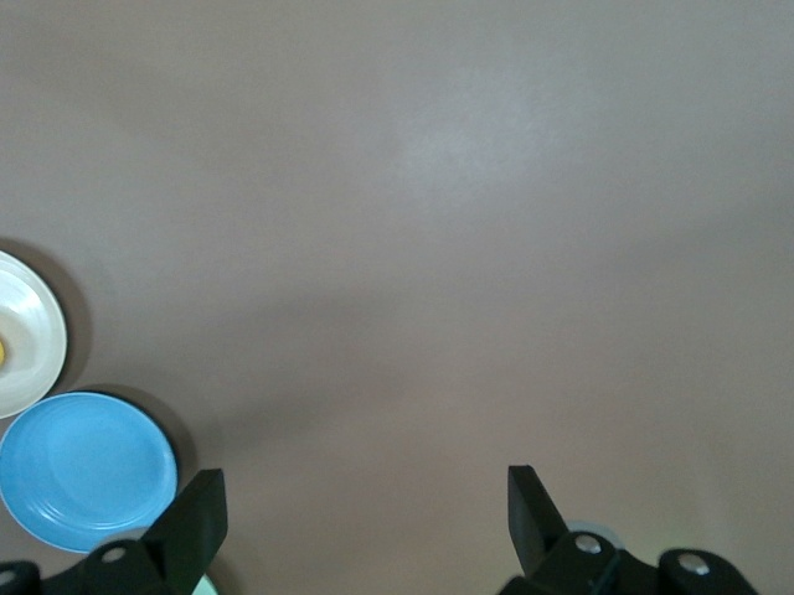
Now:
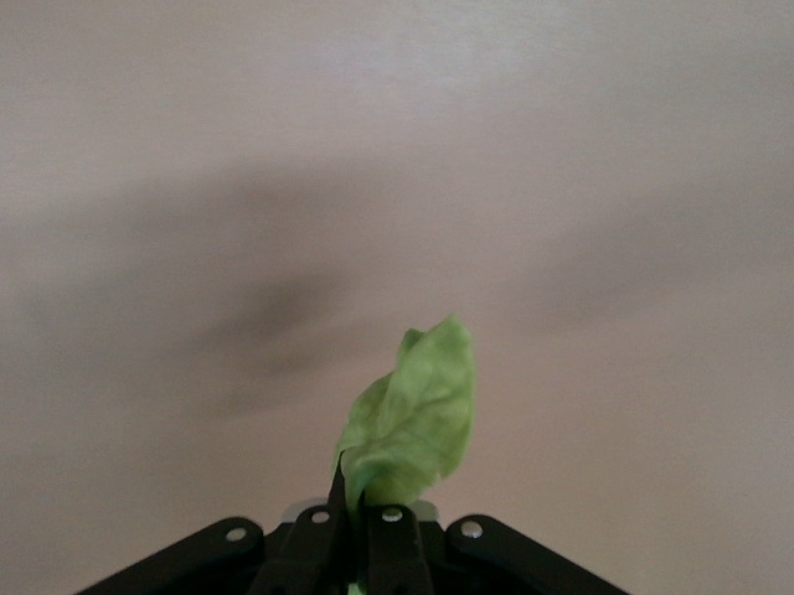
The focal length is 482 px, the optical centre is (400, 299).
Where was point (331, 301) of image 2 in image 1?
[474, 284]
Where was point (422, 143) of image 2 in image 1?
[518, 190]
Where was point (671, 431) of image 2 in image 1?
[698, 356]
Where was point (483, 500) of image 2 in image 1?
[579, 417]
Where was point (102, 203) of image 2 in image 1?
[351, 239]
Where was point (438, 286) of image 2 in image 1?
[534, 270]
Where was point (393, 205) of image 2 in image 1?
[505, 225]
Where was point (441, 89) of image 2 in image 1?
[525, 162]
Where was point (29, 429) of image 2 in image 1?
[298, 381]
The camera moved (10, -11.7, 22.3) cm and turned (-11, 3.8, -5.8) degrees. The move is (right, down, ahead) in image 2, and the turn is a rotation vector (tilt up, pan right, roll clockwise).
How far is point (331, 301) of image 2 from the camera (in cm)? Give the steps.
In image 1: (474, 284)
Lens distortion: small
Without the rotation = (474, 284) rotated by (11, -3.8, 5.8) degrees = (449, 196)
Parallax in x = 449 - 331 = 118 px
Pixels from centre = 449 - 400 = 49 px
Depth = (focal length · move right - pixels from centre · move ahead) / parallax = (482 · 10 - 49 · 22.3) / 118 = (4820 - 1092.7) / 118 = 3727.3 / 118 = 31.6 cm
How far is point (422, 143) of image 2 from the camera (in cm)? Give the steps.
In image 1: (518, 190)
Lens distortion: small
Without the rotation = (518, 190) rotated by (11, -3.8, 5.8) degrees = (506, 102)
Parallax in x = 506 - 422 = 84 px
Pixels from centre = 506 - 400 = 106 px
Depth = (focal length · move right - pixels from centre · move ahead) / parallax = (482 · 10 - 106 · 22.3) / 84 = (4820 - 2363.8) / 84 = 2456.2 / 84 = 29.2 cm
